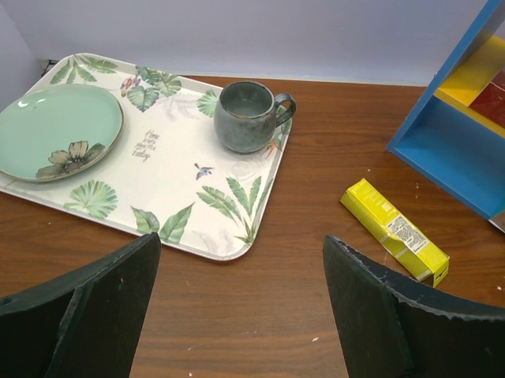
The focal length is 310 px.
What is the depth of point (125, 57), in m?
0.61
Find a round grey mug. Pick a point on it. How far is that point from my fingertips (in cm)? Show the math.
Where the fingertips would meet: at (240, 242), depth ≈ 14.8 cm
Round grey mug: at (246, 118), depth ≈ 42.6 cm
Ahead = object depth - fingertip depth = 42.6 - 14.8 = 27.8 cm
Right of the fingertips ≈ -0.7 cm
Down from the fingertips ≈ -12.6 cm
Straight-line distance = √(ahead² + right² + down²) = √(27.8² + (-0.7)² + (-12.6)²) = 30.5 cm
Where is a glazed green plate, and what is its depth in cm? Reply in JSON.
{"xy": [60, 127], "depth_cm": 48.8}
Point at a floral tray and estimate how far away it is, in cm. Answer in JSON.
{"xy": [167, 180], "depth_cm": 46.3}
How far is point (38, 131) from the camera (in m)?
0.48
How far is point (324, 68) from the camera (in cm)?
62.9
